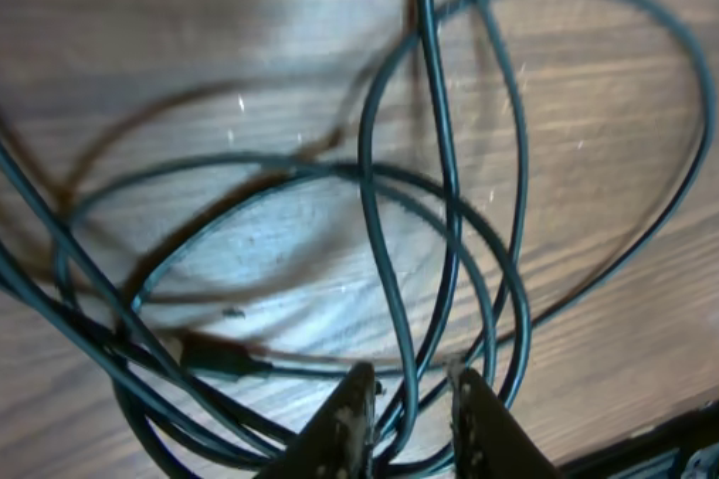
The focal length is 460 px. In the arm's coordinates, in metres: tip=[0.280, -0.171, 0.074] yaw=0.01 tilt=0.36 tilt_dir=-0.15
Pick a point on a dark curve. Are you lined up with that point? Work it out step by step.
Dark curve: pixel (122, 346)
Spot straight below the gripper: (335, 209)
Gap right in the image ≈ -0.076 m
Gap up in the image ≈ -0.036 m
Image right, in the arm's axes = (cos(yaw), sin(yaw)) = (cos(0.01), sin(0.01)) = (1.000, 0.010)
Image up, in the arm's axes = (-sin(yaw), cos(yaw)) = (-0.010, 1.000)
Move = gap right × image right + gap up × image up = -0.076 × (1.000, 0.010) + (-0.036) × (-0.010, 1.000) = (-0.076, -0.037) m
Target = tip + move = (0.280, -0.171) + (-0.076, -0.037) = (0.204, -0.208) m
Length of the move = √((-0.076)² + (-0.037)²) = 0.085 m
Lined up (within 0.02 m)? 0.085 ≥ 0.02, so no
